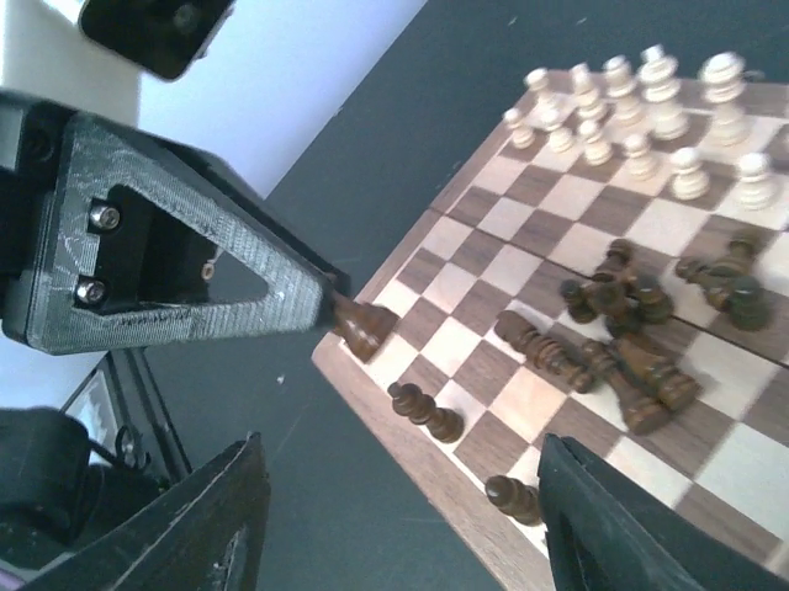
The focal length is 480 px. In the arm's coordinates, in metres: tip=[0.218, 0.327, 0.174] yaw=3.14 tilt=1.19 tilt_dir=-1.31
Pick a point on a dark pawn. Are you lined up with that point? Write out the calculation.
Dark pawn: pixel (515, 499)
Going straight down, the gripper lands at: (599, 566)
Offset right in the picture ≈ -0.019 m
Offset up in the picture ≈ 0.022 m
Picture right, in the arm's axes = (cos(yaw), sin(yaw)) = (cos(3.14), sin(3.14)) = (-1.000, 0.002)
Picture up, in the arm's axes = (-sin(yaw), cos(yaw)) = (-0.002, -1.000)
Move = offset right × picture right + offset up × picture up = -0.019 × (-1.000, 0.002) + 0.022 × (-0.002, -1.000) = (0.019, -0.022) m
New position = tip + move = (0.218, 0.327) + (0.019, -0.022) = (0.237, 0.305) m
Distance to move = √(0.019² + (-0.022)²) = 0.029 m
Lined up (within 0.02 m)? 0.029 ≥ 0.02, so no
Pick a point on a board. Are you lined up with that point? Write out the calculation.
Board: pixel (524, 221)
Going straight down, the gripper lands at: (599, 566)
Offset right in the picture ≈ 0.003 m
Offset up in the picture ≈ 0.193 m
Picture right, in the arm's axes = (cos(yaw), sin(yaw)) = (cos(3.14), sin(3.14)) = (-1.000, 0.002)
Picture up, in the arm's axes = (-sin(yaw), cos(yaw)) = (-0.002, -1.000)
Move = offset right × picture right + offset up × picture up = 0.003 × (-1.000, 0.002) + 0.193 × (-0.002, -1.000) = (-0.003, -0.193) m
New position = tip + move = (0.218, 0.327) + (-0.003, -0.193) = (0.215, 0.134) m
Distance to move = √((-0.003)² + (-0.193)²) = 0.193 m
Lined up (within 0.02 m)? 0.193 ≥ 0.02, so no
